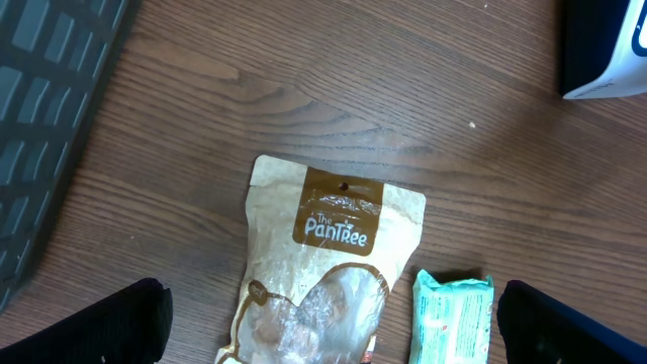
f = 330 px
If I draw an arrow from the teal packet at x=452, y=304 to the gripper, does it point right or left? Left.
If a hand at the photo's centre reaches for the teal packet at x=452, y=304, does it go left or right? Right.
